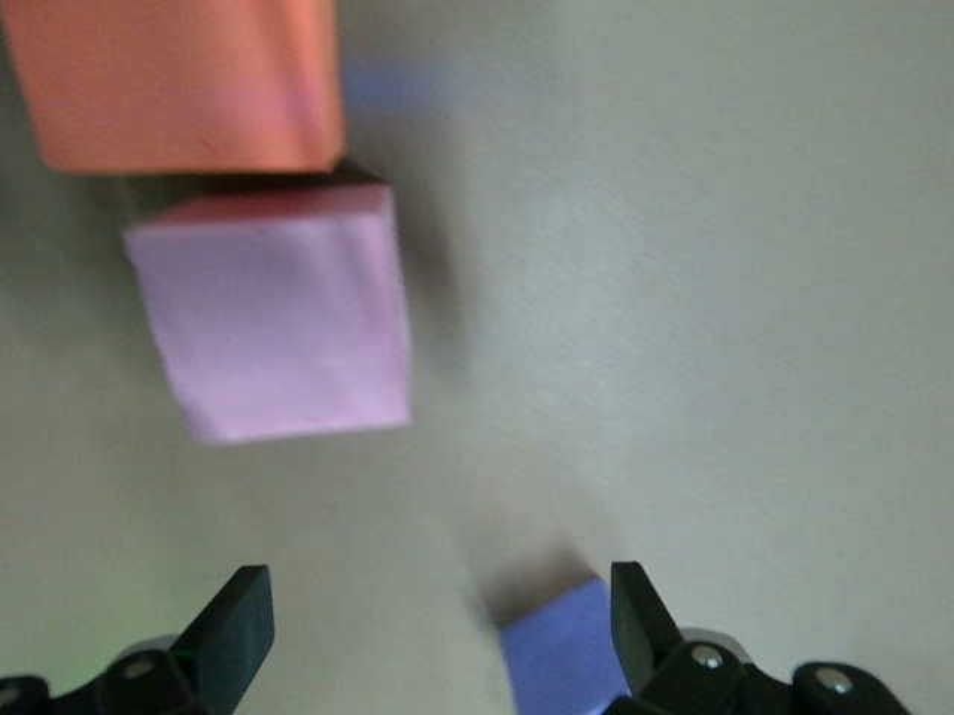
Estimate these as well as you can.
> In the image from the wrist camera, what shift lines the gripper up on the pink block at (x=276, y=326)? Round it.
left by 4 cm; up by 7 cm
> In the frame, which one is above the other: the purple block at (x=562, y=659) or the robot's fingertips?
the robot's fingertips
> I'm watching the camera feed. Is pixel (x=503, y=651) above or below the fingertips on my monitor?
below
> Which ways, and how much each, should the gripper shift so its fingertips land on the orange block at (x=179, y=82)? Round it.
left by 5 cm; up by 12 cm; back by 3 cm
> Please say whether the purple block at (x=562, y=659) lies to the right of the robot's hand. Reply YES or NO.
YES
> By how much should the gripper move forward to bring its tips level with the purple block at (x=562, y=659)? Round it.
8 cm
